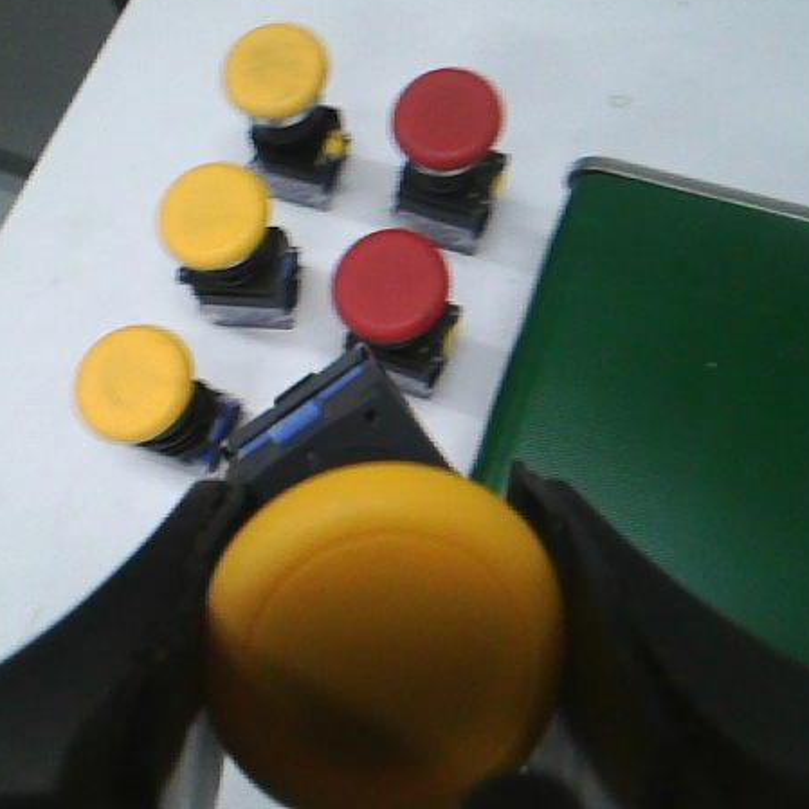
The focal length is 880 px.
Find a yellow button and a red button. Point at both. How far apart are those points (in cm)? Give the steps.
Yellow button: at (137, 375), depth ≈ 27.7 cm
Red button: at (449, 114), depth ≈ 29.6 cm
Gap in the image plane ≈ 13.2 cm
Depth gap = 29.6 - 27.7 = 1.9 cm
Distance = √(gap in the image plane² + depth gap²) = √(13.2² + 1.9²) = 13.3 cm
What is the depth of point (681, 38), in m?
0.383
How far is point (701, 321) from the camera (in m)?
0.269
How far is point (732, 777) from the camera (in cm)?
6.2
